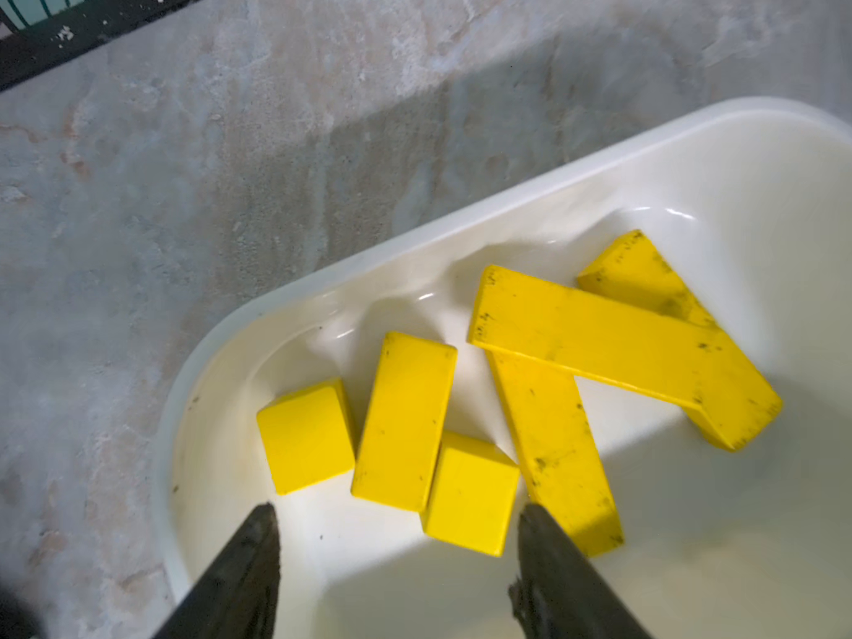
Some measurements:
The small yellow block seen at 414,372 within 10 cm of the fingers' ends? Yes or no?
yes

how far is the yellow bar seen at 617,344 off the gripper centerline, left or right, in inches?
right 3.3 in

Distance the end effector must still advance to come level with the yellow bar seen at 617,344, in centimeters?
6.9 cm

